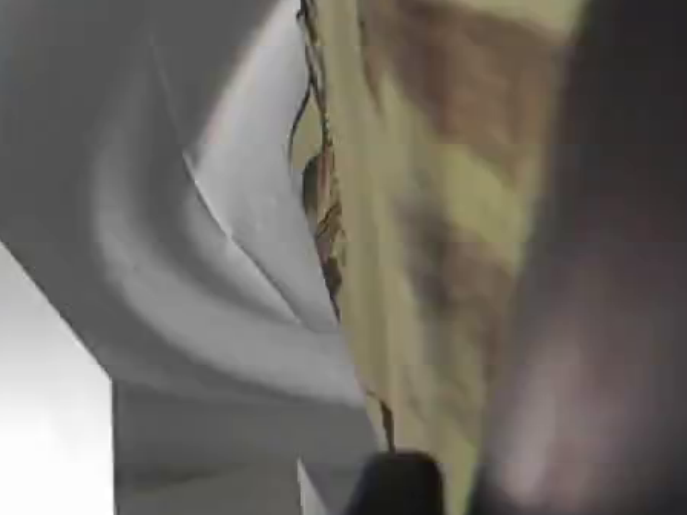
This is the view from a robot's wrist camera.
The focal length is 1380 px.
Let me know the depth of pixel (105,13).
Maybe 166.7 centimetres.
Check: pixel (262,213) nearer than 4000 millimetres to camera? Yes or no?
yes
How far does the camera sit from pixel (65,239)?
The camera is 200.8 centimetres from pixel (65,239).
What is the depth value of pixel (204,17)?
Approximately 171.5 centimetres.
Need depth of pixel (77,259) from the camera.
Around 205.6 centimetres.
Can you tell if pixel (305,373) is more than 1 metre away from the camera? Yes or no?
yes
